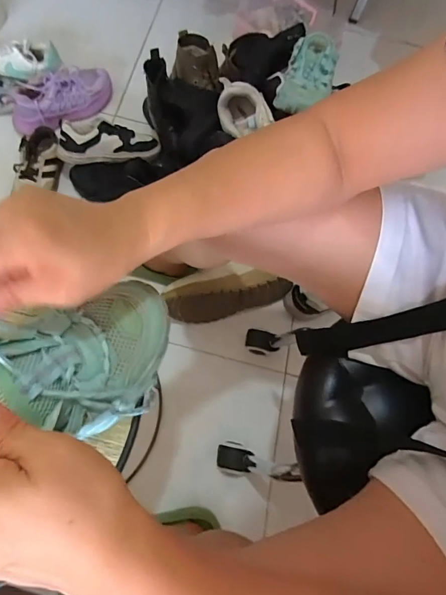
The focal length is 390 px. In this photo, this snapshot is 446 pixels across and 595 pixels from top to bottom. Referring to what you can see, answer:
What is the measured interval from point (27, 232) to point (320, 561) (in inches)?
11.92

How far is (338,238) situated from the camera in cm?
38.8

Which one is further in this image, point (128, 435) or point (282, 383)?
point (282, 383)

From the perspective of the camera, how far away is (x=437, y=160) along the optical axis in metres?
0.298

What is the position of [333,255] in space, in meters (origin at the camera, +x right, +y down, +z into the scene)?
(0.102, -0.046, 0.394)

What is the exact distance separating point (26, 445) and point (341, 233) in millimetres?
314

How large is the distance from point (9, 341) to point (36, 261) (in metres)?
0.077

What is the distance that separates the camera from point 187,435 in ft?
2.491

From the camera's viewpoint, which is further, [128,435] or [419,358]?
[419,358]

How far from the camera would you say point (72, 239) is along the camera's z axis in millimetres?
213

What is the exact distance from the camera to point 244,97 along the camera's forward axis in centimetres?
70.2

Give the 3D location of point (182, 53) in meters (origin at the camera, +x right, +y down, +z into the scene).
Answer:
(-0.103, -0.576, 0.843)

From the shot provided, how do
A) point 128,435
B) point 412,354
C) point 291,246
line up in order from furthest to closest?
point 412,354 > point 291,246 > point 128,435

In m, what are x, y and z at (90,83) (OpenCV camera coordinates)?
(-0.327, -0.520, 0.852)

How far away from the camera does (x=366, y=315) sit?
17.30 inches

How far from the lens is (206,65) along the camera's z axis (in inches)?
33.75

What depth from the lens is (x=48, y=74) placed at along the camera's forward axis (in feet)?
2.578

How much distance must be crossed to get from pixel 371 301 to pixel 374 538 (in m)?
0.203

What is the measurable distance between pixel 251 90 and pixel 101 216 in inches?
22.20

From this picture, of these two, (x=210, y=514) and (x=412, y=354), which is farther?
(x=210, y=514)

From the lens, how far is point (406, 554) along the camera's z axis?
33.2 centimetres

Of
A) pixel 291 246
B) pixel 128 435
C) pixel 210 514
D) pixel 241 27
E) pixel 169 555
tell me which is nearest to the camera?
pixel 169 555

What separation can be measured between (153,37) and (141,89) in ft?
0.660
